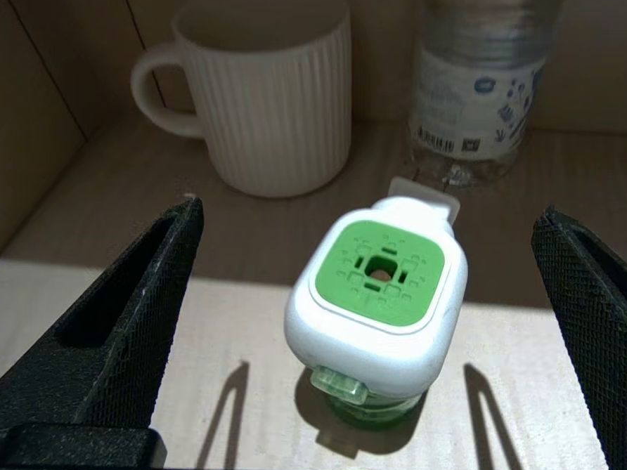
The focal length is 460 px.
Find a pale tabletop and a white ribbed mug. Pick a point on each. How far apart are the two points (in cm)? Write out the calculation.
Pale tabletop: at (219, 423), depth ~ 19.0 cm
White ribbed mug: at (265, 86), depth ~ 22.4 cm
Offset across the image ~ 15.2 cm
Depth offset = 22.4 - 19.0 = 3.4 cm
Total distance = sqrt(offset across the image**2 + depth offset**2) = sqrt(15.2**2 + 3.4**2) = 15.6 cm
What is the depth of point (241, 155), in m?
0.256
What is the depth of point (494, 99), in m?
0.230
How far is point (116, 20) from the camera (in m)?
0.299
